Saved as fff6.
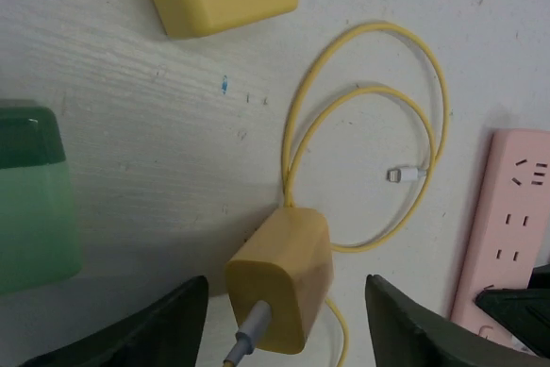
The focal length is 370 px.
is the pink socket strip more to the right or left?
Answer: right
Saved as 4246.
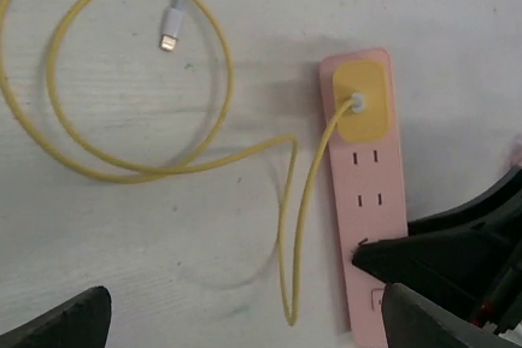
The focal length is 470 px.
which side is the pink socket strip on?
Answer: right
